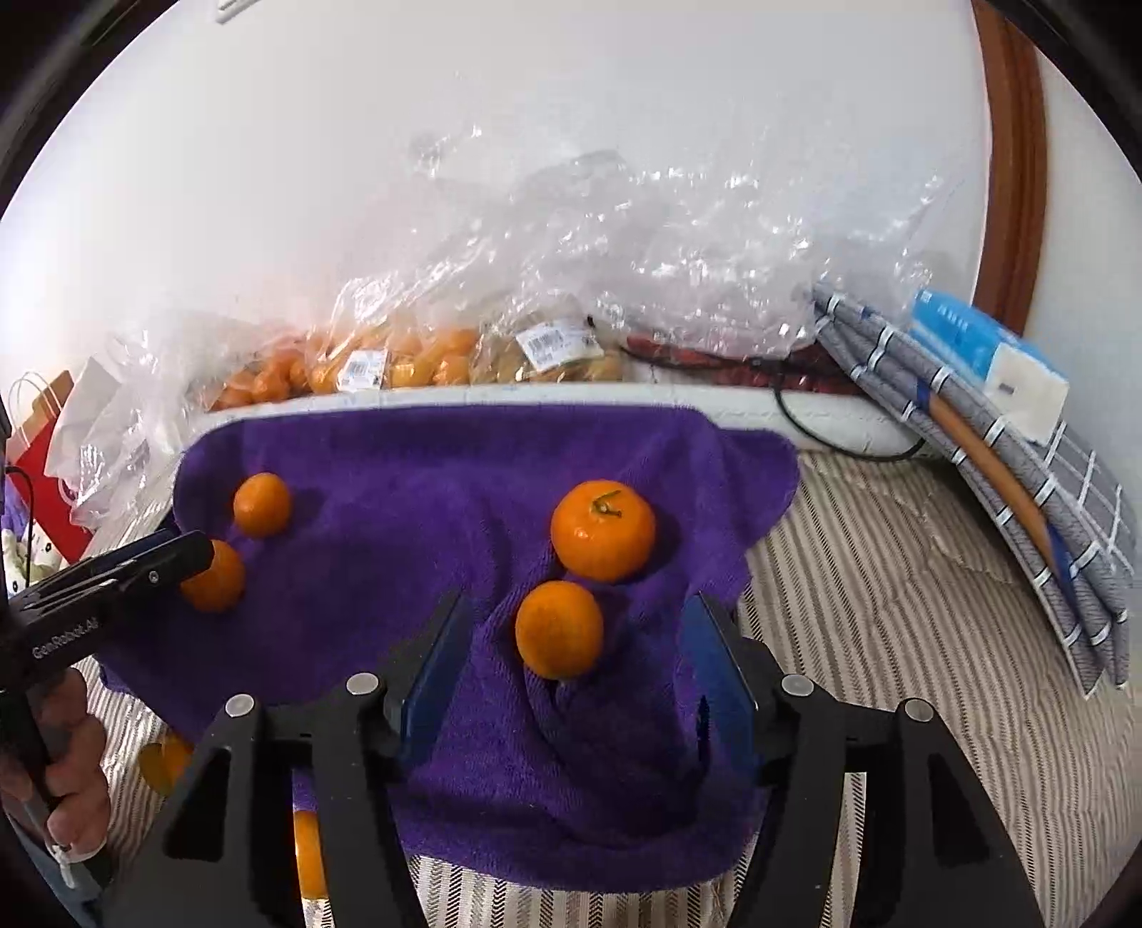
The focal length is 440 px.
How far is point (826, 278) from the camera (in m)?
0.28
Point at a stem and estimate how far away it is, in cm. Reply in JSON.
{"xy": [603, 508], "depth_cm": 16.8}
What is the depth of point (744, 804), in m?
0.09
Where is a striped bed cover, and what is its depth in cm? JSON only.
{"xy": [893, 629], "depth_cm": 15.5}
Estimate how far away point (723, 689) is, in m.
0.08
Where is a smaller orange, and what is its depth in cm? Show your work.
Pixel: (559, 629)
Edge pixels: (514, 631), (604, 631)
Size in pixels = 604 - 514 = 90 px
Real size ≈ 3.1 cm
Depth = focal length · real size / size in pixels = 440 · 3.1 / 90 = 15.2 cm
